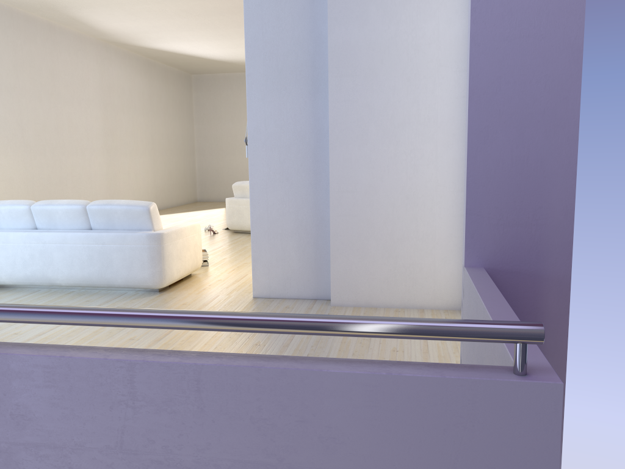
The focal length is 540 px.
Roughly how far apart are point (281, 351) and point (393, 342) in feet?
2.46

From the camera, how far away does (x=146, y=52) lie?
39.5 ft

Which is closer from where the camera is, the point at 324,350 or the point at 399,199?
the point at 324,350

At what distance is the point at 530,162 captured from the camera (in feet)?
6.83

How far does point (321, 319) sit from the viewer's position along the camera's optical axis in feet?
3.78

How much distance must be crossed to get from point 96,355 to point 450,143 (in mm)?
3422

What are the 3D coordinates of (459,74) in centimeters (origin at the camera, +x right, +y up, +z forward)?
(110, 120, 406)

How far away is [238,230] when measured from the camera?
8.96 metres

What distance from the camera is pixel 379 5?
13.4 feet

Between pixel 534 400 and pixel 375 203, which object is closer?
pixel 534 400

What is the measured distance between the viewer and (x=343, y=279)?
4434 millimetres

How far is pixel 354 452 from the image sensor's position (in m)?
1.16

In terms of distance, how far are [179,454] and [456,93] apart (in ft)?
11.6

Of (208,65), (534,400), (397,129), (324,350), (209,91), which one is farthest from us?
(209,91)

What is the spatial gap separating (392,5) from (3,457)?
3810mm

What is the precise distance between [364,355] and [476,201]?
1.54m

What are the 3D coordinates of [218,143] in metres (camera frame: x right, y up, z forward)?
(-2.66, 2.59, 15.39)

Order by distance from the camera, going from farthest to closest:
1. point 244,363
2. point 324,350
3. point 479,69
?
1. point 324,350
2. point 479,69
3. point 244,363

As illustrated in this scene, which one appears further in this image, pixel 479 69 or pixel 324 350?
pixel 324 350

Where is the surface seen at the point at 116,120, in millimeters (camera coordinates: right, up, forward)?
(-4096, 2376, 11298)

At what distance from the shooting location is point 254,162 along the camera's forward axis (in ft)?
15.2

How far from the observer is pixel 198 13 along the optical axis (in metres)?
8.83

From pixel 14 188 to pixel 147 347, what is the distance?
615 centimetres
